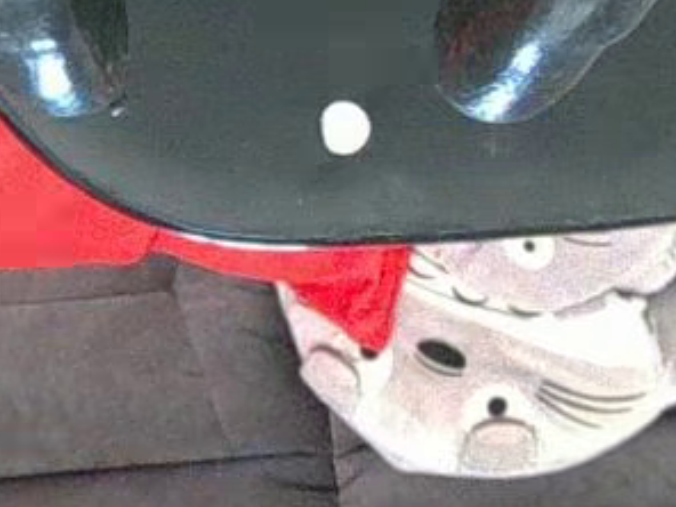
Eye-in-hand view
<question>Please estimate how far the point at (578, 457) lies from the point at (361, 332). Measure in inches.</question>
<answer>9.0</answer>
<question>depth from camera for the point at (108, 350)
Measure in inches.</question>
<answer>34.3</answer>
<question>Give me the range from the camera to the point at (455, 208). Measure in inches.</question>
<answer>14.1</answer>
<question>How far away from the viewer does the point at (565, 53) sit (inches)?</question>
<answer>3.4</answer>
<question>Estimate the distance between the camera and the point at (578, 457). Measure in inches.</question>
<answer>33.5</answer>
